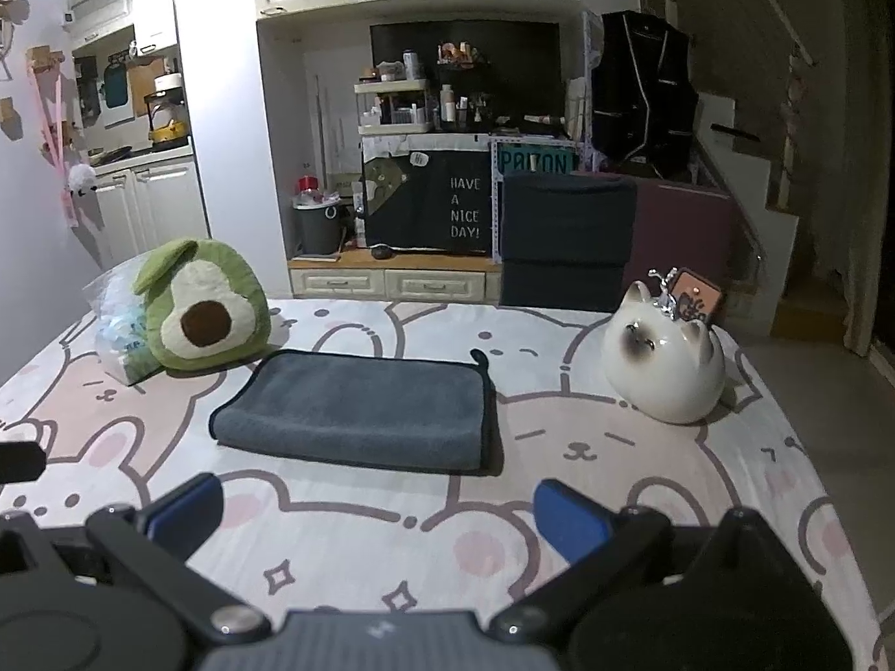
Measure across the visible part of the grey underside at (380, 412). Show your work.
Actual size ≈ 28.3 cm
Edges: (231, 403), (482, 419)
Size in pixels = √((482 - 231)² + (419 - 403)²) = 252 px
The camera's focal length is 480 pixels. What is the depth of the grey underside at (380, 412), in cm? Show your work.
Distance = focal length · actual size / size in pixels = 480 · 28.3 / 252 = 53.9 cm
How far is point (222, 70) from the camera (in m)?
1.878
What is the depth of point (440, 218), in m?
2.199
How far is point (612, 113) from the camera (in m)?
1.611
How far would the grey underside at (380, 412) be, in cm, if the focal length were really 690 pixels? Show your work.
Distance = focal length · actual size / size in pixels = 690 · 28.3 / 252 = 77.5 cm
